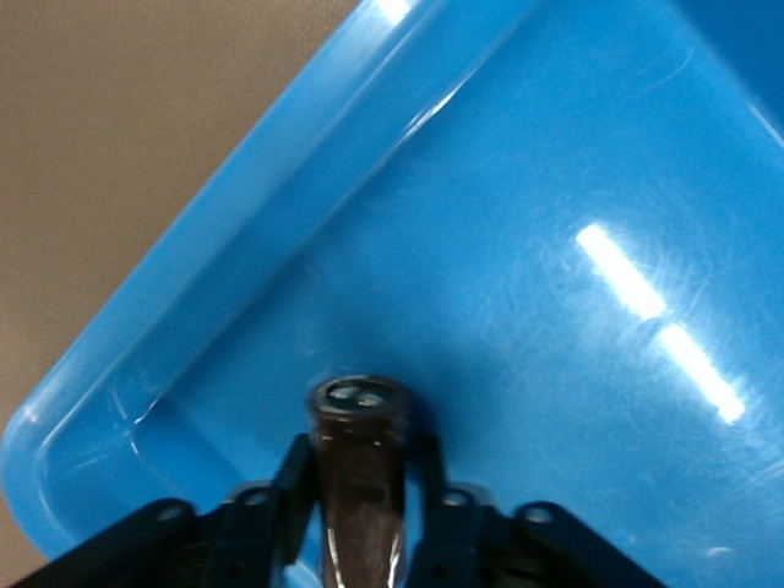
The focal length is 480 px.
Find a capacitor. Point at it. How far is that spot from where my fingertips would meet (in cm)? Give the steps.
Where the fingertips would meet: at (366, 478), depth ≈ 16.4 cm
Capacitor: at (359, 472), depth ≈ 13.2 cm
Ahead = object depth − fingertip depth = 13.2 − 16.4 = -3.2 cm
Right of the fingertips ≈ 0.0 cm
Down from the fingertips ≈ -1.4 cm
Straight-line distance = √(ahead² + right² + down²) = √((-3.2)² + 0.0² + (-1.4)²) = 3.5 cm
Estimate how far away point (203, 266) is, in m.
0.114
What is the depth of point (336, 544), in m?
0.136
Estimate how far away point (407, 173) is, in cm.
13.4
